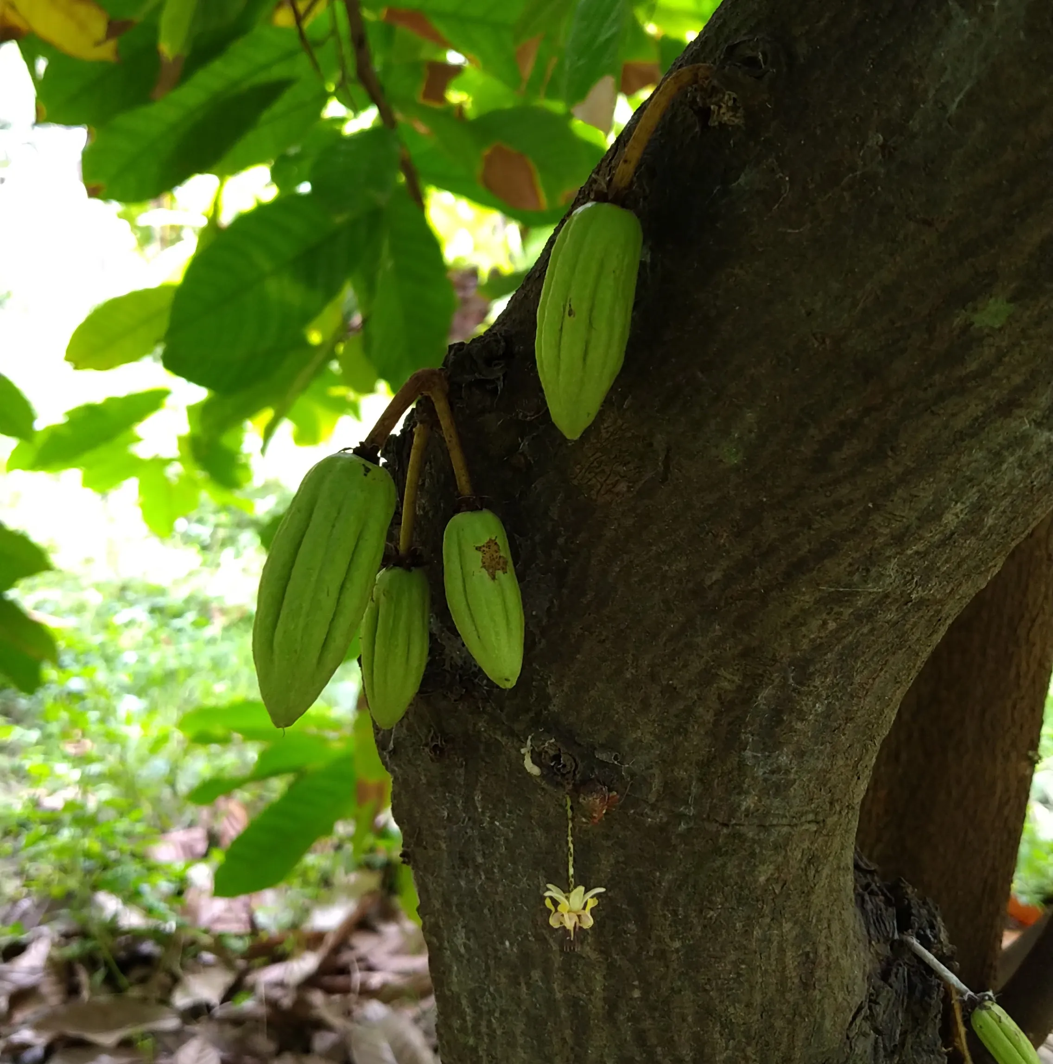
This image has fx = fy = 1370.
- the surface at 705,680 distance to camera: 40.1cm
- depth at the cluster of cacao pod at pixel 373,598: 39.8cm
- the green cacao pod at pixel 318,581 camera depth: 37.0cm
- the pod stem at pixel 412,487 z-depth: 39.5cm
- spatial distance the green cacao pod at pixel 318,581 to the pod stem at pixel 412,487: 4.3cm
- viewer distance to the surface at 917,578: 37.7cm
